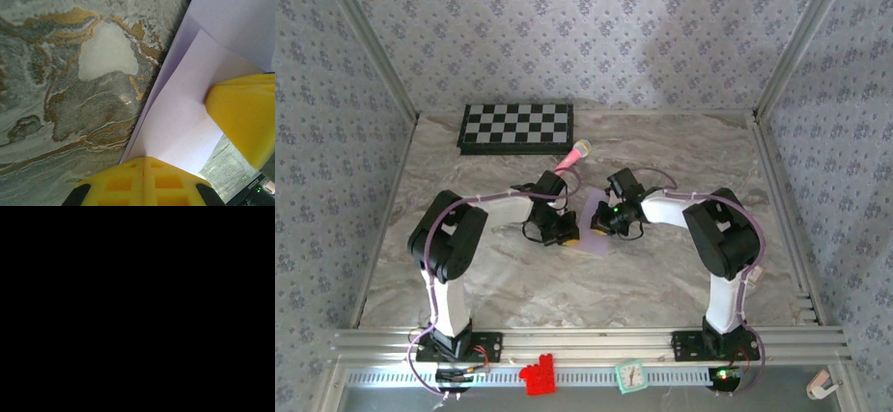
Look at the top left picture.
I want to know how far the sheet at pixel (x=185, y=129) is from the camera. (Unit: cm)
~10.0 cm

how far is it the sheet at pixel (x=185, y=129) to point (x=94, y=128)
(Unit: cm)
~5.7 cm

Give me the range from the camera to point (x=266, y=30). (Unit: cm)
~9.9 cm

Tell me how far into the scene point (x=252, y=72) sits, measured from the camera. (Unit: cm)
~10.9 cm

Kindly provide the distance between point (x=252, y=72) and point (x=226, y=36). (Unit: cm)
~4.4 cm

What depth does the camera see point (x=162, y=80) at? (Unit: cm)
~7.2 cm

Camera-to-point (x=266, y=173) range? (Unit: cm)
~7.2 cm

